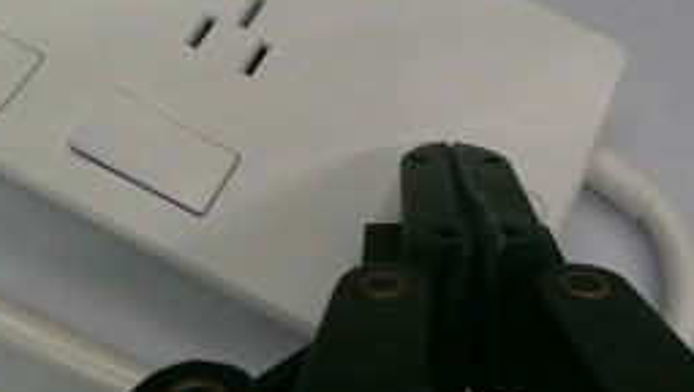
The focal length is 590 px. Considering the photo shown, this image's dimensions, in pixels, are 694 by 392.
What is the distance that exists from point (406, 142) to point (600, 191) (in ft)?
0.170

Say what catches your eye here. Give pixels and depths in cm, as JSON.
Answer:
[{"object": "power strip", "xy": [240, 39], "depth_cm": 12.4}]

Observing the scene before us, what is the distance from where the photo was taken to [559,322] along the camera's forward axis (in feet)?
0.211

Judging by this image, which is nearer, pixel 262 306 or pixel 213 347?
pixel 262 306

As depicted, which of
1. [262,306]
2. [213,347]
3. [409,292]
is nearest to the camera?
[409,292]

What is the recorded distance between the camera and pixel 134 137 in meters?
0.117

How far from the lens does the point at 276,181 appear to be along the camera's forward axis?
0.115 metres

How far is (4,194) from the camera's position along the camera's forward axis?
14.0 centimetres

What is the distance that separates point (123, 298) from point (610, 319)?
4.08 inches

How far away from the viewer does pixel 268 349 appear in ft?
0.424

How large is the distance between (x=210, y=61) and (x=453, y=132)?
0.051 metres

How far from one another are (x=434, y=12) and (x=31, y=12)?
0.082 m

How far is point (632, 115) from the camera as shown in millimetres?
146

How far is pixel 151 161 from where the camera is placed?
11.6 cm

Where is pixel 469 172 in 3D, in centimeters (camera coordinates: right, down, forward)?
(1.9, -0.4, 9.2)

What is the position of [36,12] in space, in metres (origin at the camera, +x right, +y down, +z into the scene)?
(-0.062, -0.037, 0.126)

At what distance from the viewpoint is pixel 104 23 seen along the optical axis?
12.5 centimetres
